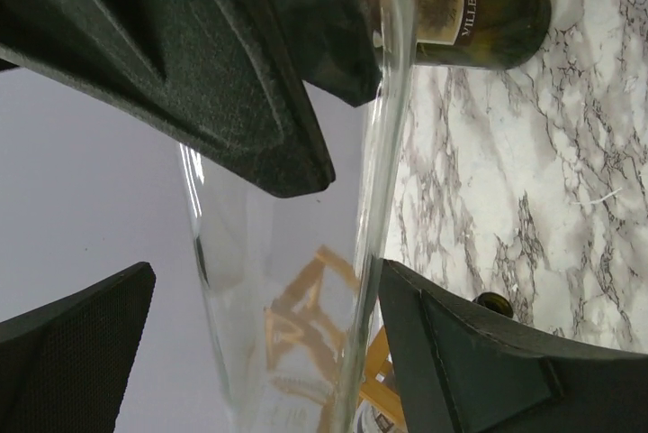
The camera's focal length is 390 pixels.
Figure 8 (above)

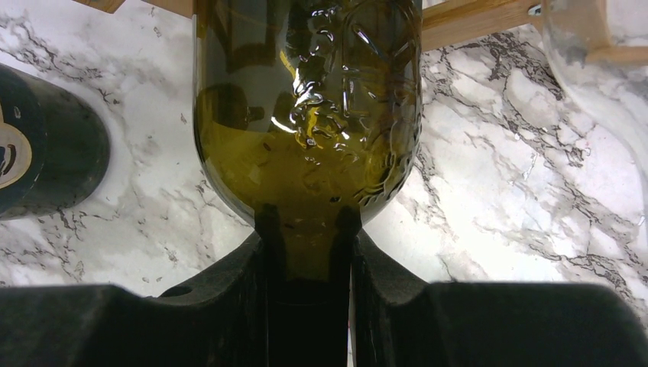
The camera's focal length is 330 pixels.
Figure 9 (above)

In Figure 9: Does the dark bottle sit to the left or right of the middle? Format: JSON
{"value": "left"}

